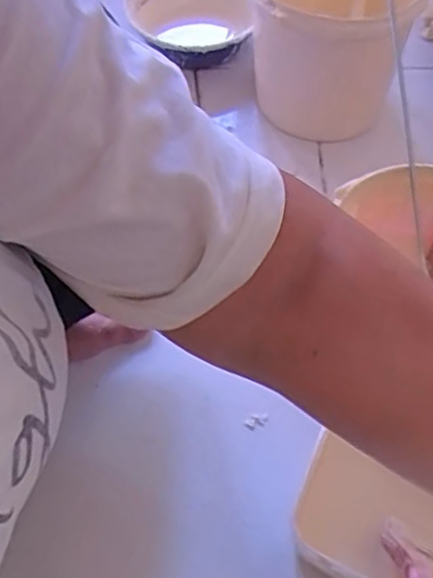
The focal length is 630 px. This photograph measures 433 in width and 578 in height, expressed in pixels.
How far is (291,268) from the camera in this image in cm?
27.6

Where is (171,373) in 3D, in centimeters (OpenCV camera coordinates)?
(-4.5, 8.4, 65.0)

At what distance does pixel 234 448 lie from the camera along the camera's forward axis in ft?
2.03

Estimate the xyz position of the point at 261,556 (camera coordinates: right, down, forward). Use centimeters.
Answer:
(4.0, 22.9, 57.1)

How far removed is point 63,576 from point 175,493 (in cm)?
11.3

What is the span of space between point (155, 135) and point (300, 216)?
0.08m

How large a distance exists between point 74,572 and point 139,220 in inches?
16.74

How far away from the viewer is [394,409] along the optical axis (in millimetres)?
280

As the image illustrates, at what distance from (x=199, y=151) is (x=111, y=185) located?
1.51 inches

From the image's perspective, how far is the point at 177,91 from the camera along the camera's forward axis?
0.826ft

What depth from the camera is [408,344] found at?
0.27 m

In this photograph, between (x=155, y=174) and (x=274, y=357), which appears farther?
(x=274, y=357)

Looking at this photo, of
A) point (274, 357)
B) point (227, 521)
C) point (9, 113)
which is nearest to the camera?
point (9, 113)

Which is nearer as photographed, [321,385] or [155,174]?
[155,174]

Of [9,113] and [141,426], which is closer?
[9,113]

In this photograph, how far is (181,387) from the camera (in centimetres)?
64.6

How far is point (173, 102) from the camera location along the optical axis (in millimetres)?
249

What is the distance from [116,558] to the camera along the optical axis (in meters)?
0.57

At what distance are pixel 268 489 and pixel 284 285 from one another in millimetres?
369

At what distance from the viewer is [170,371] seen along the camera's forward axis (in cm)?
65.1

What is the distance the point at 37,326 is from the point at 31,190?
7.7cm

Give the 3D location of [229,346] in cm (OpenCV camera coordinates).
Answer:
(0.6, 2.7, 30.3)

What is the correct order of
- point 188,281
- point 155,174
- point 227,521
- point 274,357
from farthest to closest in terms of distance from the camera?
1. point 227,521
2. point 274,357
3. point 188,281
4. point 155,174
